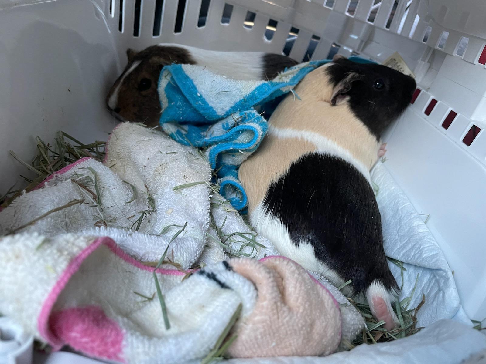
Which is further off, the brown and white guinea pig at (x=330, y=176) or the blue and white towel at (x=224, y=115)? blue and white towel
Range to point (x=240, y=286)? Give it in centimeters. 28.2
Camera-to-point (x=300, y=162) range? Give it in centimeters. 41.1
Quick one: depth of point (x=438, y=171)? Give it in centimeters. 41.5
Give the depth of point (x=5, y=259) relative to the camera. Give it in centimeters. 25.7
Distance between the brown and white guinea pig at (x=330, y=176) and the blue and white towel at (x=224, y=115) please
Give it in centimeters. 12.8
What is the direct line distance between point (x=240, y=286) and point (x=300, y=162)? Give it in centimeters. 16.0
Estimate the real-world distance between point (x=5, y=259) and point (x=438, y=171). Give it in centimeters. 34.2
